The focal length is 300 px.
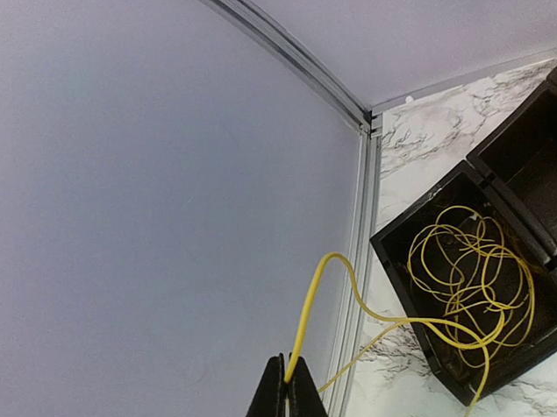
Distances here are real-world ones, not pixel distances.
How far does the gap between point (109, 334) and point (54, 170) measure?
14.8 cm

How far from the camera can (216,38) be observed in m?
0.34

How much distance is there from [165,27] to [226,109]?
0.13 metres

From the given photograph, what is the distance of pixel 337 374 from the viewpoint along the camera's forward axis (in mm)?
323

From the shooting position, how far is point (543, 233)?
0.15 m

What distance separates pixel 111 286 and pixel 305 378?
0.695ft

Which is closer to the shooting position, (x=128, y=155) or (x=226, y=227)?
(x=128, y=155)

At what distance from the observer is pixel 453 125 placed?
1.087 feet

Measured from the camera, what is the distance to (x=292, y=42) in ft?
1.31

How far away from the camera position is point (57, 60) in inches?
8.17

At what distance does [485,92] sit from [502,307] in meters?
0.28

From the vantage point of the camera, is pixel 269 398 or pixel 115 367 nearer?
pixel 269 398

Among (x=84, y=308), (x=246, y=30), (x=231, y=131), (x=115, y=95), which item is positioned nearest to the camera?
(x=84, y=308)

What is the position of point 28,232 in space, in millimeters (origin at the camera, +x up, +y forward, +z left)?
(-18, 181, 203)

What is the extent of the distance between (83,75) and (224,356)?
317mm

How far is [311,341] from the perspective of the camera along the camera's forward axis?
1.126 feet

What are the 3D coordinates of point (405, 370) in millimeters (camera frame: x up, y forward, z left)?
(-171, 262, -134)

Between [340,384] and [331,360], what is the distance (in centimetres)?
3.6

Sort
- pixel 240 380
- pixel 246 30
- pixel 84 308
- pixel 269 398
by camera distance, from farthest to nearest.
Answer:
pixel 246 30
pixel 240 380
pixel 84 308
pixel 269 398

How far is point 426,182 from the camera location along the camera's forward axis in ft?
1.10

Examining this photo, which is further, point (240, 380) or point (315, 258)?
point (315, 258)

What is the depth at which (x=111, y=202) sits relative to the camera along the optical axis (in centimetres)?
23.5

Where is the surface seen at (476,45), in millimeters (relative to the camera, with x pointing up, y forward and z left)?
(227, 304, -272)
